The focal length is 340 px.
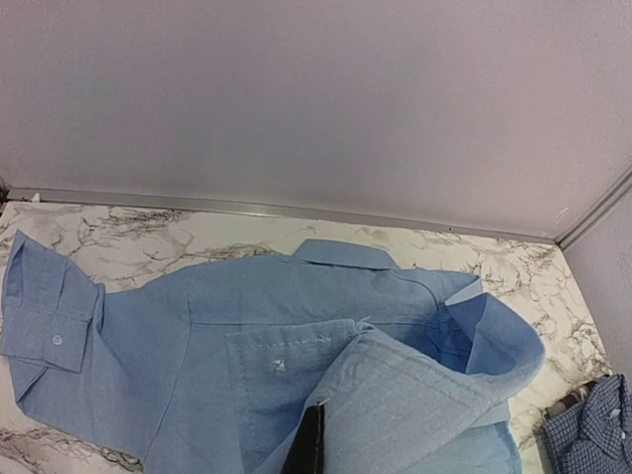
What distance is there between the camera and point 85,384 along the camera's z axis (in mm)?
280

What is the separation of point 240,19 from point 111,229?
309 mm

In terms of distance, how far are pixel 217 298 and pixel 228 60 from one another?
260 mm

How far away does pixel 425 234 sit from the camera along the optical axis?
1.827ft

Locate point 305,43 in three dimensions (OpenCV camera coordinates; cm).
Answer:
(-1.2, -20.4, 32.0)

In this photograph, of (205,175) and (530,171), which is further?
(530,171)

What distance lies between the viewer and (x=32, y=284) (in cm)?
29.0

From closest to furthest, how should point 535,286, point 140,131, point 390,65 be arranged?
1. point 390,65
2. point 140,131
3. point 535,286

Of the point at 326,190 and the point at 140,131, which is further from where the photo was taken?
the point at 326,190

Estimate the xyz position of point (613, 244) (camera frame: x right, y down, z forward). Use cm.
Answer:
(69.0, 1.2, 57.8)

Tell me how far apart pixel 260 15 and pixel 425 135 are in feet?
0.869

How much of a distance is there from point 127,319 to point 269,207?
0.841 feet

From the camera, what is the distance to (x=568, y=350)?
1.596 feet

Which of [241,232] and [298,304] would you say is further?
[241,232]

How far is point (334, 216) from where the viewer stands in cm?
52.4

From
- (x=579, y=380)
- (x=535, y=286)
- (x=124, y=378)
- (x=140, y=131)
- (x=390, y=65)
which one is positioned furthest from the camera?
(x=535, y=286)

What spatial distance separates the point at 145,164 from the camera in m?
0.420

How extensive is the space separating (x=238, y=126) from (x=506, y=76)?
1.152 ft

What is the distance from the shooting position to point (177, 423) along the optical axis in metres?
0.284

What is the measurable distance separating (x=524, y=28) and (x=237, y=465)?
0.579 meters

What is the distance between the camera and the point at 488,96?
384 mm

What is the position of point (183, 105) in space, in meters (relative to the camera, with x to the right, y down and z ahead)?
(-0.156, -0.155, 0.360)

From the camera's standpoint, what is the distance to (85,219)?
0.397 m
